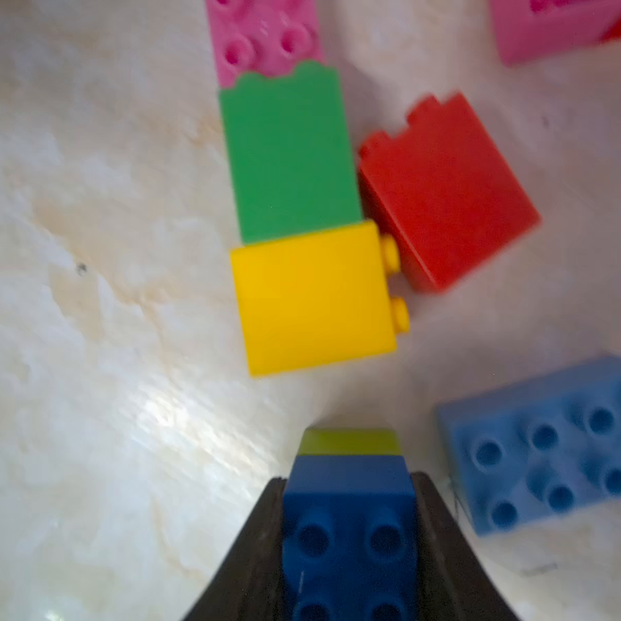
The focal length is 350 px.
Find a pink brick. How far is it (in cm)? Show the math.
Position in the image: (264, 33)
Edges: (212, 44), (318, 27)
Apparent size = sqrt((318 - 212)**2 + (44 - 27)**2) = 107 px
Real size ~ 3.1 cm
Depth = focal length * real size / apparent size = 350 * 3.1 / 107 = 10.1 cm
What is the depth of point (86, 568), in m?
0.122
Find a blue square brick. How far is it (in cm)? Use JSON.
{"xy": [557, 443], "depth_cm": 9.7}
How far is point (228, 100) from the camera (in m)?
0.090
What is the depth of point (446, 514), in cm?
7.8
